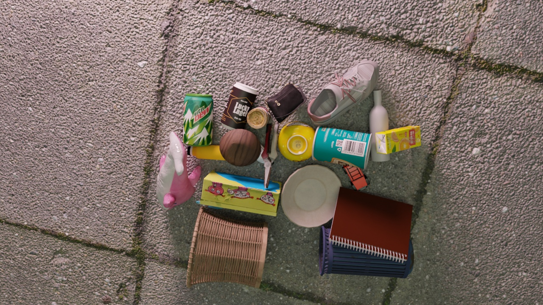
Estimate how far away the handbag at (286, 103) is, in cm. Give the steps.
Edges: (271, 112), (299, 89)
Physical size: about 10.2 cm
Size in the image = sqrt((299 - 271)^2 + (112 - 89)^2) = 36 px
Focal length: about 390 px
Depth = focal length * physical size / size in the image = 390 * 10.2 / 36 = 110.5 cm
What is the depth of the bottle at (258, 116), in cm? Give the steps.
Edges: (246, 117), (270, 117)
Physical size: about 6.7 cm
Size in the image = 270 - 246 = 24 px
Depth = focal length * physical size / size in the image = 390 * 6.7 / 24 = 108.9 cm
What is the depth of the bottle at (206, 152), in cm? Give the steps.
Edges: (187, 151), (220, 153)
Physical size: about 9.9 cm
Size in the image = sqrt((220 - 187)^2 + (153 - 151)^2) = 33 px
Depth = focal length * physical size / size in the image = 390 * 9.9 / 33 = 117.0 cm
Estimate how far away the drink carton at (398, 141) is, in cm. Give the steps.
Edges: (376, 144), (420, 135)
Physical size: about 12.3 cm
Size in the image = sqrt((420 - 376)^2 + (144 - 135)^2) = 45 px
Depth = focal length * physical size / size in the image = 390 * 12.3 / 45 = 106.6 cm
